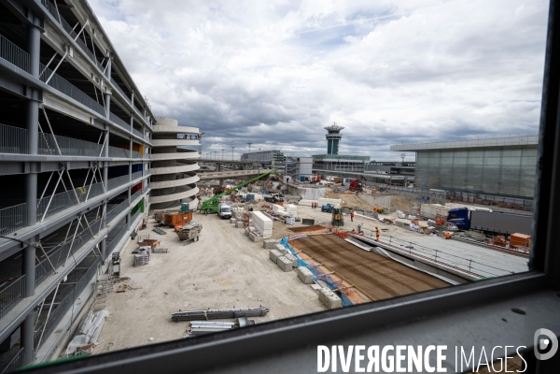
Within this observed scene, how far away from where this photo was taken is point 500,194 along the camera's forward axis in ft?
84.9

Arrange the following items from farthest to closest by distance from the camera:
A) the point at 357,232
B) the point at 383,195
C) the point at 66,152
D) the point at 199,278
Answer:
the point at 383,195
the point at 357,232
the point at 199,278
the point at 66,152

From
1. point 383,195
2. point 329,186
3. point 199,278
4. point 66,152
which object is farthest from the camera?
point 329,186

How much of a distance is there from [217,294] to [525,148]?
86.3 ft

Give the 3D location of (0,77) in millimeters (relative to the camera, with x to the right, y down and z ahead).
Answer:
(-5323, -2088, 5234)

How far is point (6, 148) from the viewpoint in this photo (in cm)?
549

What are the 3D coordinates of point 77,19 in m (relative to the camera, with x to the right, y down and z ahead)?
(-6.85, -5.68, 9.32)

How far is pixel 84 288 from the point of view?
9.77m

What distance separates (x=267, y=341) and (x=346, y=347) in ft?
1.00

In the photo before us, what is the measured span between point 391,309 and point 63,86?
10590 mm

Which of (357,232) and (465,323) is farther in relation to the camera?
(357,232)

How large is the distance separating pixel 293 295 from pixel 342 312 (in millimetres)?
11143

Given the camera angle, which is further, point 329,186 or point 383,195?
point 329,186

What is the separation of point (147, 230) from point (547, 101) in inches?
946

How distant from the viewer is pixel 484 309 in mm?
1282

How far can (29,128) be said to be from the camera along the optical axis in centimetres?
605

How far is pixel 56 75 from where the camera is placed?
752 cm

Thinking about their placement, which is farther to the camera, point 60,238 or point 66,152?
point 60,238

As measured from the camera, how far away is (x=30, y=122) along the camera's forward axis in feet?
19.9

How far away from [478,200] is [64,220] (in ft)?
116

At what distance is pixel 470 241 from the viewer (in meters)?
17.7

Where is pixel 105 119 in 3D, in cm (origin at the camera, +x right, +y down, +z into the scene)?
(-717, -277, 1126)

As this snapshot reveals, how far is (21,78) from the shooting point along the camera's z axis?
560cm
